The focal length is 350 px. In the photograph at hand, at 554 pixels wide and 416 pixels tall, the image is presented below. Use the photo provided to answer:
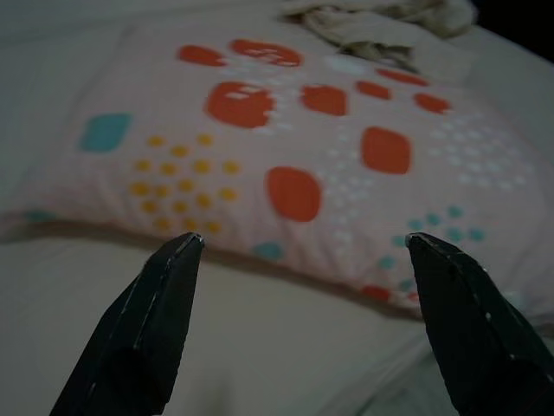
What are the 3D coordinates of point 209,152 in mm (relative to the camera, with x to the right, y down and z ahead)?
(-67, -56, 348)

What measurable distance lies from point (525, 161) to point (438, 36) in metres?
0.528

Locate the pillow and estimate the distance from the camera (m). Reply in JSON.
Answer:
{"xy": [303, 147], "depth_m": 0.368}

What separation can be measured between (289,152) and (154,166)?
133 mm

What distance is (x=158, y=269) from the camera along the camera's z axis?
0.083 meters

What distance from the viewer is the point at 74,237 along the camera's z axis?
1.365ft

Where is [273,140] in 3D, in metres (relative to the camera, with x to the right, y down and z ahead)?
(-0.004, -0.070, 0.364)

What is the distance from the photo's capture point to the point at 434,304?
0.309ft

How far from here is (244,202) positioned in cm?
34.4

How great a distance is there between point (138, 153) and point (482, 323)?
337 mm

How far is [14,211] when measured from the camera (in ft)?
1.190

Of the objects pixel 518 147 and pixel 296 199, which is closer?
pixel 296 199

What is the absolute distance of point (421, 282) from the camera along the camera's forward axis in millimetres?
104

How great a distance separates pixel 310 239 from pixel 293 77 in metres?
0.203

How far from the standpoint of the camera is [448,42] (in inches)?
32.48

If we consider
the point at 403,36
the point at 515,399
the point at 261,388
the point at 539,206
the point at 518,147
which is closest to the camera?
the point at 515,399

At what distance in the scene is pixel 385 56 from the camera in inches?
30.53

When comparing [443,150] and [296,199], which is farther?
[443,150]
